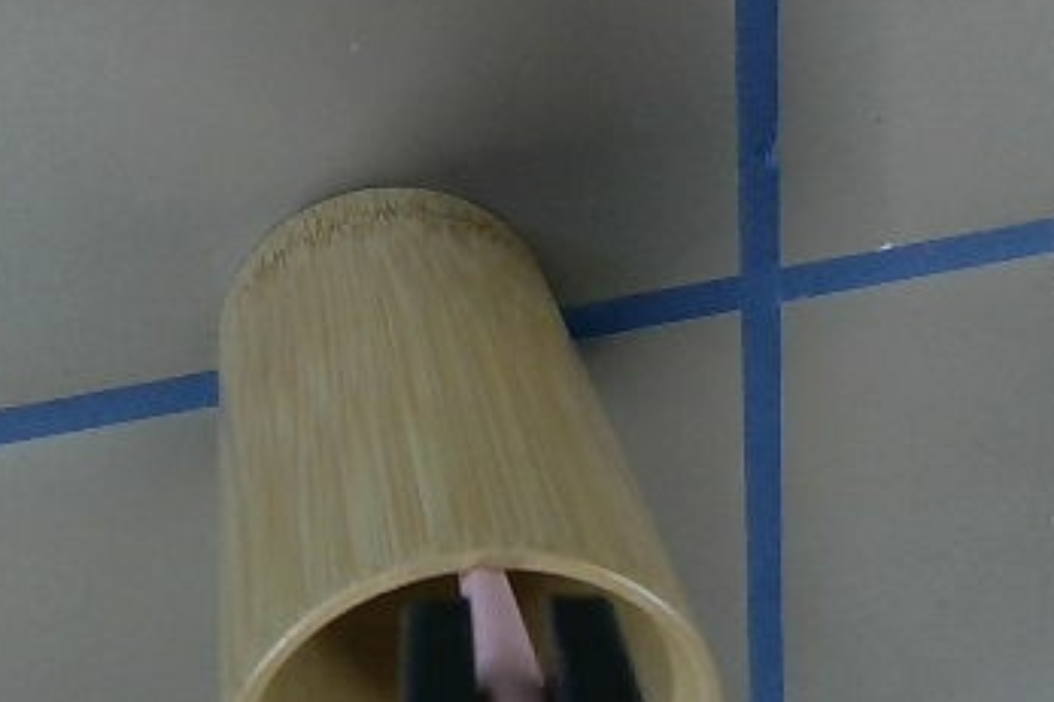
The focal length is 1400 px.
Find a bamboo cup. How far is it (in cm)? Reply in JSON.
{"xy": [417, 436], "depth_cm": 22.5}
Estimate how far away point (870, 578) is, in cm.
39.6
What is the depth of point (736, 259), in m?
0.344
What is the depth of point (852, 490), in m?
0.380
